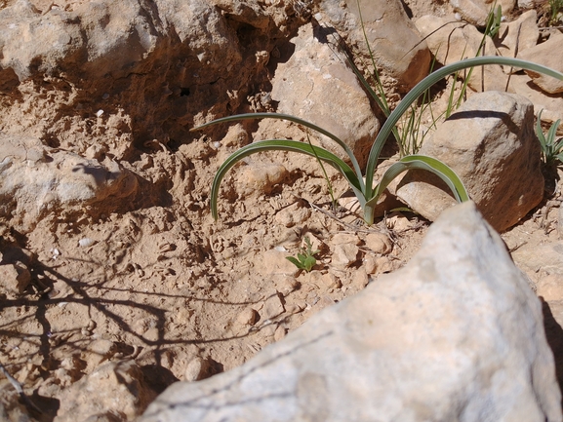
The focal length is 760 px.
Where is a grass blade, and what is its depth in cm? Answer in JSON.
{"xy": [418, 165], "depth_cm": 60.3}
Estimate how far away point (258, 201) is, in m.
0.672
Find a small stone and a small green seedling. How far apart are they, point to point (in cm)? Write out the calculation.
Small stone: pixel (261, 177), depth ≈ 66.8 cm
Small green seedling: pixel (304, 257), depth ≈ 61.7 cm
Gap in the image plane ≈ 7.7 cm
Depth gap = 66.8 - 61.7 = 5.1 cm
Straight-line distance = √(gap in the image plane² + depth gap²) = √(7.7² + 5.1²) = 9.2 cm
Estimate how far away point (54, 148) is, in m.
0.607
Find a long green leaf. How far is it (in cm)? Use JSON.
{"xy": [295, 121], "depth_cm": 61.4}
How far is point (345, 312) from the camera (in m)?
0.451
